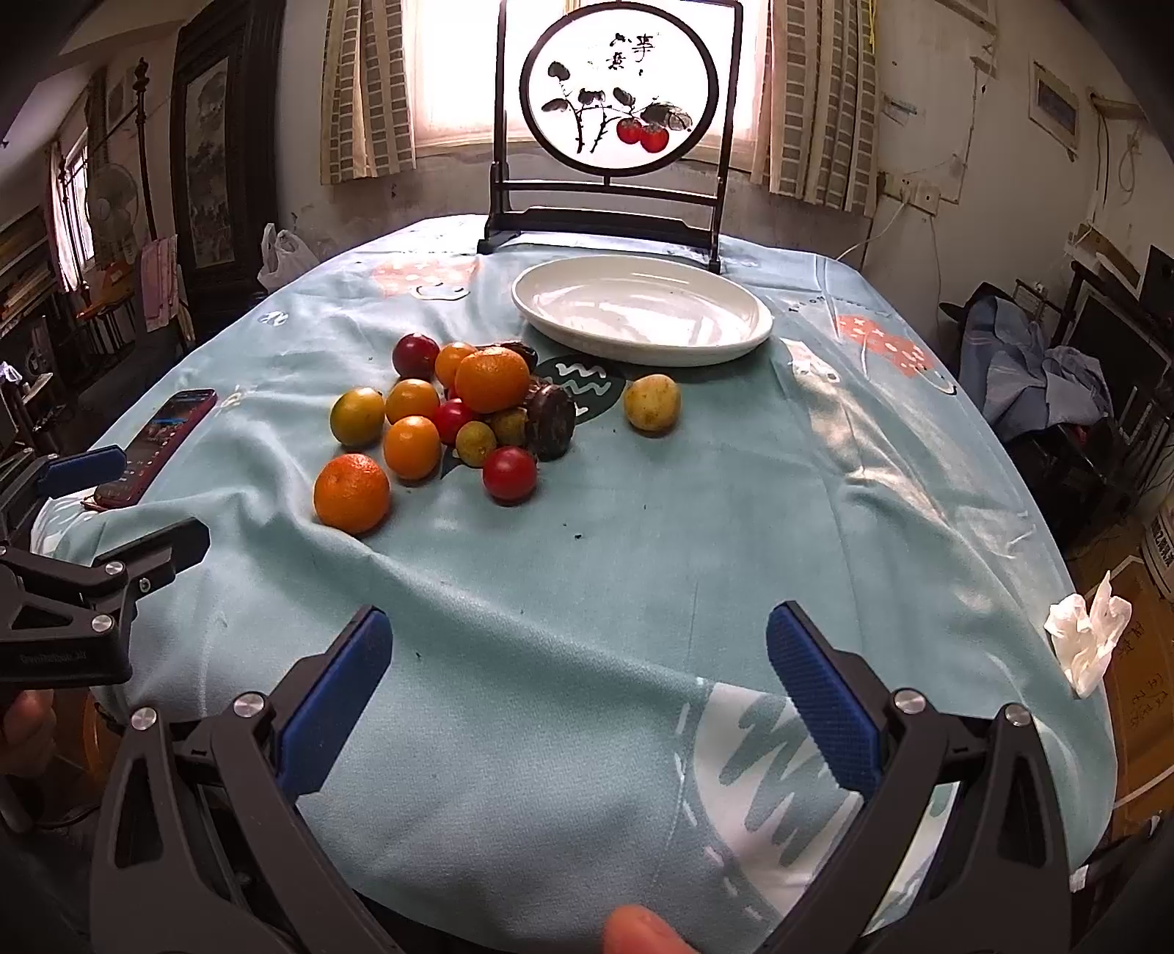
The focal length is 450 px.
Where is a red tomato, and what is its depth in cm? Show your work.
Position in the image: (511, 472)
Edges: (509, 446), (509, 503)
Size in the image = 503 - 446 = 57 px
Physical size ≈ 3.1 cm
Depth = focal length * physical size / size in the image = 450 * 3.1 / 57 = 24.5 cm
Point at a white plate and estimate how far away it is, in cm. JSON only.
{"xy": [662, 312], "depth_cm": 44.4}
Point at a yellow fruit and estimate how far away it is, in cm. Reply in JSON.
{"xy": [356, 415], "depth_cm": 26.7}
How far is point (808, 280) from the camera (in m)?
0.58
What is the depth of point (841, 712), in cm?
6.8
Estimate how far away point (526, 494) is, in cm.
25.5
